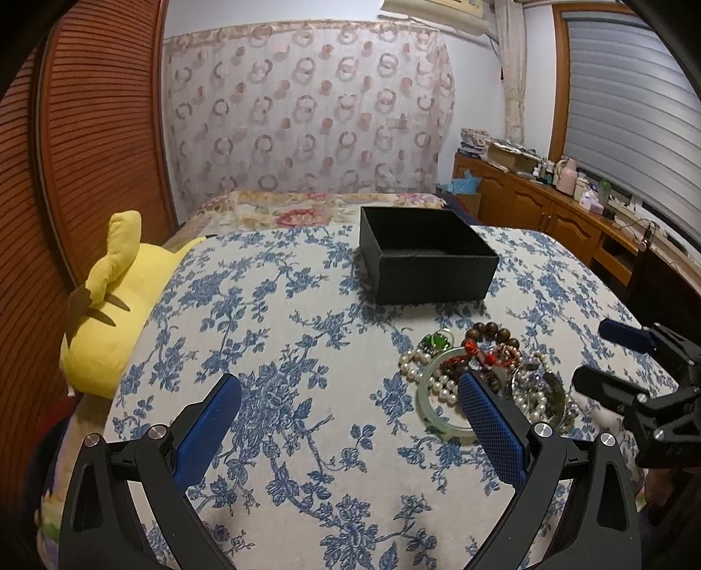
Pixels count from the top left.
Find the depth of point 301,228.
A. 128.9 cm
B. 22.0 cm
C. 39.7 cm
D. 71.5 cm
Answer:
C.
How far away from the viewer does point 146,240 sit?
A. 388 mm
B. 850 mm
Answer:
B.
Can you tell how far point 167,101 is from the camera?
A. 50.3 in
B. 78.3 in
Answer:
A.
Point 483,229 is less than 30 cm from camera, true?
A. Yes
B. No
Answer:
B.
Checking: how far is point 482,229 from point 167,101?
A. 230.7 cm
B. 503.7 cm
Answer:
A.
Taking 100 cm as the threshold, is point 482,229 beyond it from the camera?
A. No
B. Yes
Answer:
A.
